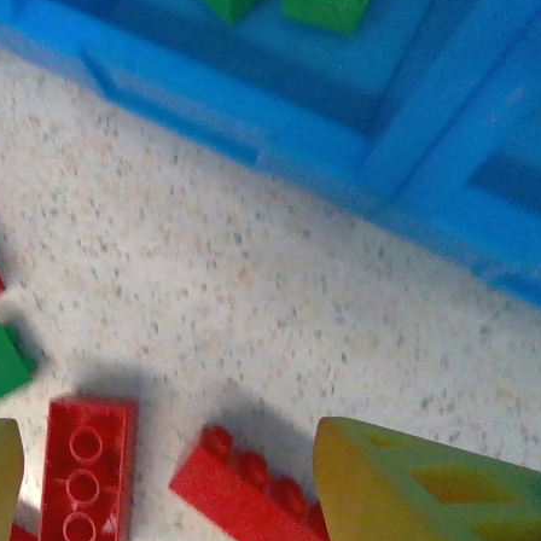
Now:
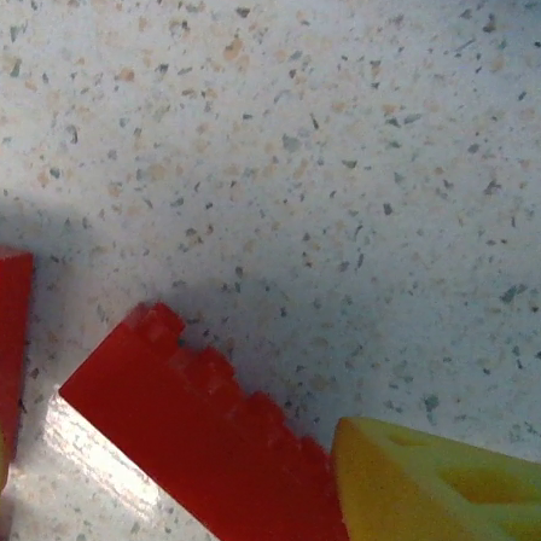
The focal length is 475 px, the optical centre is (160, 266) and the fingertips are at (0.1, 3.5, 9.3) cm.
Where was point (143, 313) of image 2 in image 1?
[207, 432]
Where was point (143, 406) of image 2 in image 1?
[216, 488]
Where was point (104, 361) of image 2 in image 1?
[189, 464]
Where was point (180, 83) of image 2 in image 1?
[214, 294]
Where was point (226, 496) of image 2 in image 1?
out of view
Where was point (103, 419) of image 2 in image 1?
[195, 498]
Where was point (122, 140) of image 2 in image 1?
[184, 328]
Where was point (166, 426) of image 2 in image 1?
[231, 500]
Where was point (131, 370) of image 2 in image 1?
[208, 467]
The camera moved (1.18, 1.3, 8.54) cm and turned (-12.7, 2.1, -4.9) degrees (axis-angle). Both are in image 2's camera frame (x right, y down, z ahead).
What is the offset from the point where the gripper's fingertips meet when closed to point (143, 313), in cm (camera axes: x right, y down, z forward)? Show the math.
Same point in image 1: (207, 432)
Lens distortion: small
Corrected for the turn = (207, 432) rotated by (12.7, -2.1, 4.9) degrees = (178, 323)
Disparity in x = 178 - 143 = 35 px
Pixels from centre = 178 - 160 = 18 px
Depth = (focal length * move right - pixels from centre * move ahead) / disparity = (475 * 1.18 - 18 * 8.54) / 35 = (560.5 - 153.72) / 35 = 406.78 / 35 = 11.6 cm
Right of the camera = (x - centre x) * depth / focal length = (143 - 160) * 11.6 / 475 = -0.4 cm
Down from the camera = (y - centre y) * depth / focal length = (313 - 266) * 11.6 / 475 = 1.1 cm
From the fingertips = (right, down, depth) - fingertips = (-0.4, 1.1, 11.6) - (0.1, 3.5, 9.3) = (-0.5, -2.4, 2.3) cm
Would the fingertips close on that exact spot? no
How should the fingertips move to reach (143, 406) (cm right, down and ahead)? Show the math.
Same point in image 1: (216, 488)
Lens distortion: small
Corrected for the turn = (216, 488) rotated by (12.7, -2.1, 4.9) degrees = (182, 373)
Disparity in x = 182 - 143 = 39 px
Pixels from centre = 182 - 160 = 22 px
Depth = (focal length * move right - pixels from centre * move ahead) / disparity = (475 * 1.18 - 22 * 8.54) / 39 = (560.5 - 187.88) / 39 = 372.62 / 39 = 9.6 cm
Right of the camera = (x - centre x) * depth / focal length = (143 - 160) * 9.6 / 475 = -0.3 cm
Down from the camera = (y - centre y) * depth / focal length = (406 - 266) * 9.6 / 475 = 2.8 cm
From the fingertips = (right, down, depth) - fingertips = (-0.3, 2.8, 9.6) - (0.1, 3.5, 9.3) = (-0.4, -0.7, 0.3) cm
Would the fingertips close on that exact spot? yes
